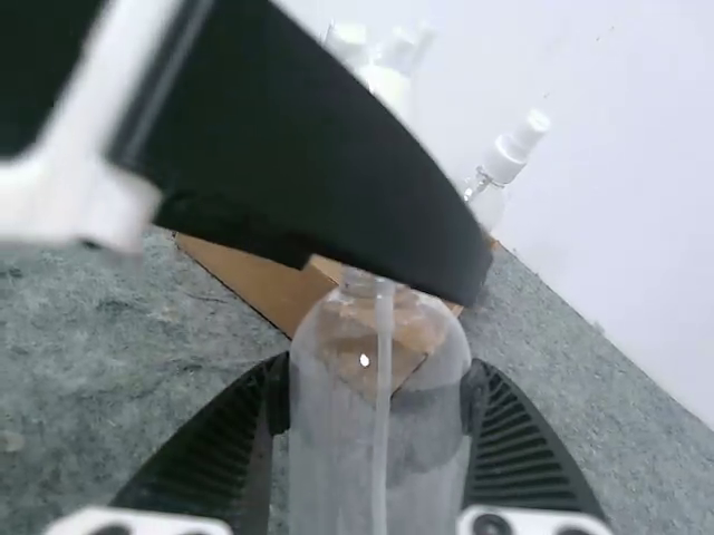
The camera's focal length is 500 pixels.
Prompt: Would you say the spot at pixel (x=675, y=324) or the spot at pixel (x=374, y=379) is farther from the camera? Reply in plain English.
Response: It's the spot at pixel (x=675, y=324).

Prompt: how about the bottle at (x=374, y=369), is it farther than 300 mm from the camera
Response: No.

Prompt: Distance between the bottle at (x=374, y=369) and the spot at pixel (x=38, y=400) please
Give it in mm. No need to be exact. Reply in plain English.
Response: Approximately 145 mm.

